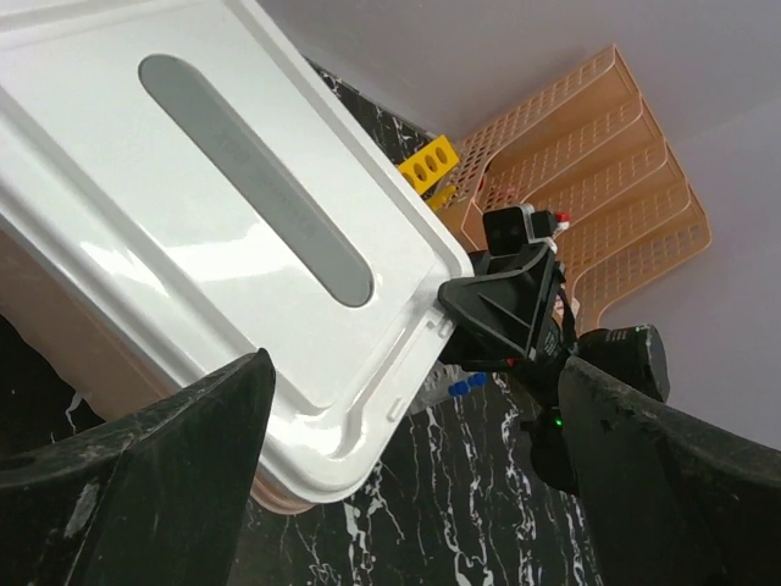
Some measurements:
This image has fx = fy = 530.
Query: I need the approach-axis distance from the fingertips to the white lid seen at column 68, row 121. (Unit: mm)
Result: 132 millimetres
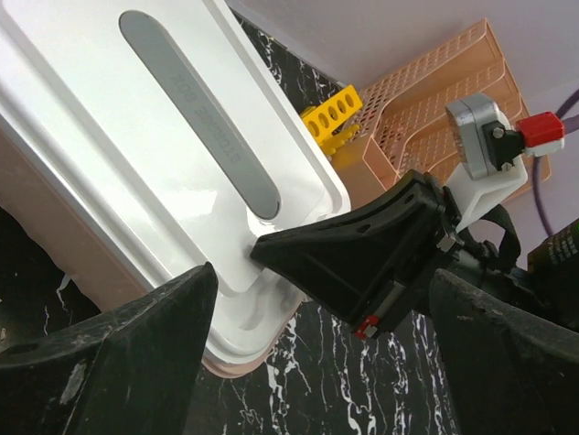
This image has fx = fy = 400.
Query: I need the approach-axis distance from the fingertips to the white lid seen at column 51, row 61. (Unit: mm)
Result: 116 millimetres
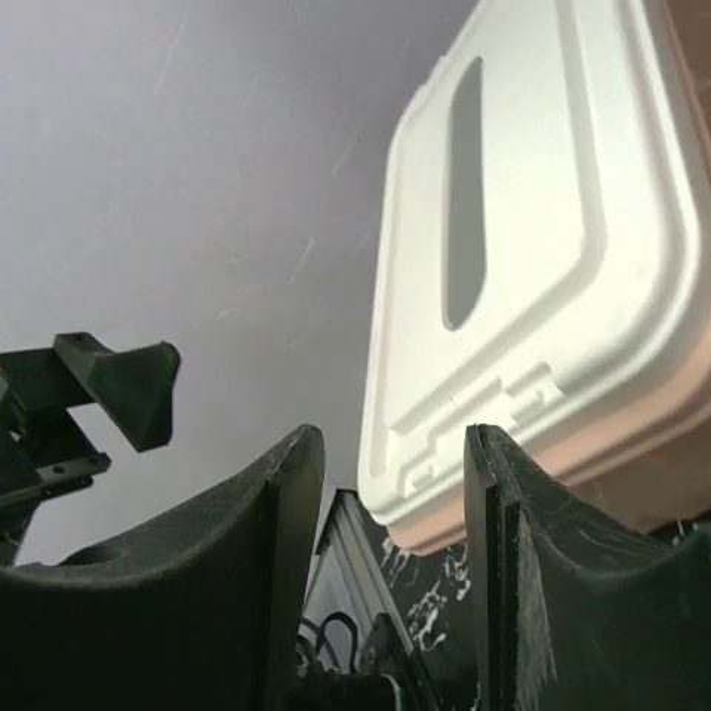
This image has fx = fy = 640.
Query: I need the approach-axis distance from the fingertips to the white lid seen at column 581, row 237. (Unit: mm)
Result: 84 millimetres
